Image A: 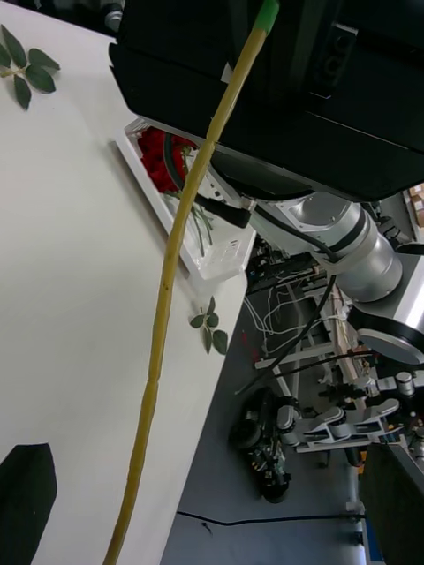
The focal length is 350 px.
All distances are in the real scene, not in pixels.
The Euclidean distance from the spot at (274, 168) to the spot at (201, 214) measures 30.4 inches.
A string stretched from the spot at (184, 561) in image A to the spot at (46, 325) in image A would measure 67.3 inches.
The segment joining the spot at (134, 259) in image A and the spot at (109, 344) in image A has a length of 6.8 inches.
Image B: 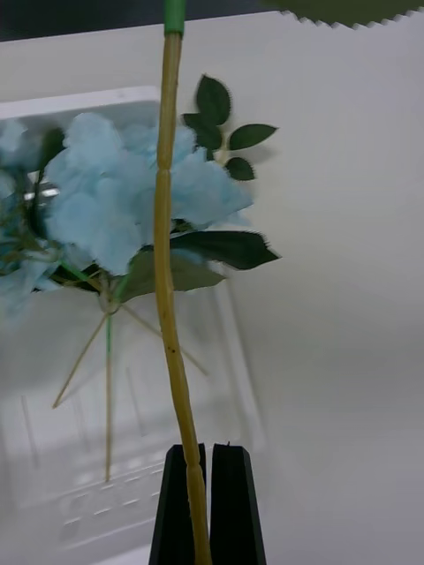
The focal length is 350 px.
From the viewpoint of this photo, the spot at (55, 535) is 13.1 inches away.
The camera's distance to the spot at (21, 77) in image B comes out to 15.7 inches.
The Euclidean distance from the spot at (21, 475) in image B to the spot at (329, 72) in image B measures 23.6 inches.
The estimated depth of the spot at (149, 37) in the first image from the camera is 4.7 inches.
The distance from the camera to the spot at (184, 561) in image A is 61.9 inches.
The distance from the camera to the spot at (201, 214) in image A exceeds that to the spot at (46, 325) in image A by 19.2 inches.
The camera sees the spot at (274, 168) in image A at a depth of 4.9 inches.
